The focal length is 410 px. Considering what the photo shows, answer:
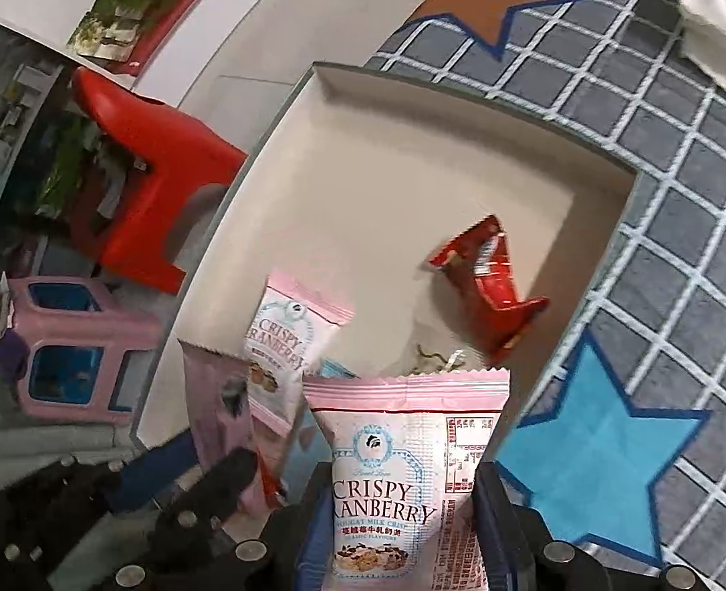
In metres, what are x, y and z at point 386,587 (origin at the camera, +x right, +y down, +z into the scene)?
(0.005, 0.084, 0.097)

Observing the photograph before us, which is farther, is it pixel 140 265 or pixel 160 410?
pixel 140 265

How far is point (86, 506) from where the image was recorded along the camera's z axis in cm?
12.1

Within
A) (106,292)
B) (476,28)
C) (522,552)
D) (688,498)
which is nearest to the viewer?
(522,552)

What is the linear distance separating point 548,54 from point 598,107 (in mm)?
52

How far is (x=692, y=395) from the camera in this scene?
0.150 metres

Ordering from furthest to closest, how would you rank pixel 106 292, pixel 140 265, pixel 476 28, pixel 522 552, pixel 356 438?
pixel 106 292 → pixel 140 265 → pixel 476 28 → pixel 356 438 → pixel 522 552

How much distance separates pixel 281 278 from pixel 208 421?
3.87 inches

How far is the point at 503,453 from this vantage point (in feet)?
0.605

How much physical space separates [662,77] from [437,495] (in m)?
0.270

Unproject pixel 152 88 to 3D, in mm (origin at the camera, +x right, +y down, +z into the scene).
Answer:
(-657, -666, 1043)

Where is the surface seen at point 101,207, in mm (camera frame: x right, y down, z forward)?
(-573, -215, 763)

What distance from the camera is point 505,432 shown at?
160mm

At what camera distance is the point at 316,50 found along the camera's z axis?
3.373 feet

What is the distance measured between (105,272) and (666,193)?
56.60 inches

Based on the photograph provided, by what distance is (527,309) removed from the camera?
0.541 ft

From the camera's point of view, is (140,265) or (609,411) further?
(140,265)

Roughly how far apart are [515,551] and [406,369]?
14.3 centimetres

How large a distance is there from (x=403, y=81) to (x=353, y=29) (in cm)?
100.9

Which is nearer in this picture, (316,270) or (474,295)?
(474,295)

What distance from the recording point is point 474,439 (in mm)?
102

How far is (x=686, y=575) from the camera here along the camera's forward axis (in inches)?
1.87

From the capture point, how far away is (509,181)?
0.207 m
